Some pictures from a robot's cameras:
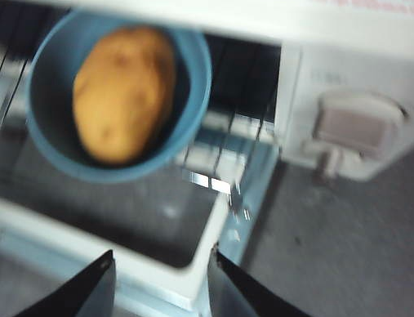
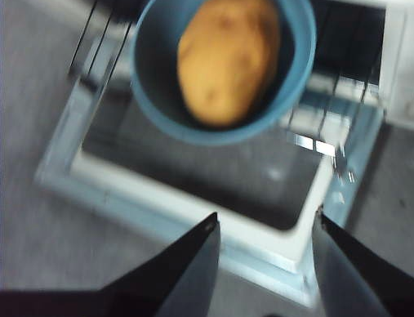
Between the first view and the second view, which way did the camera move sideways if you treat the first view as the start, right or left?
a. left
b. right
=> a.
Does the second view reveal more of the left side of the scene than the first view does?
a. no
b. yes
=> b.
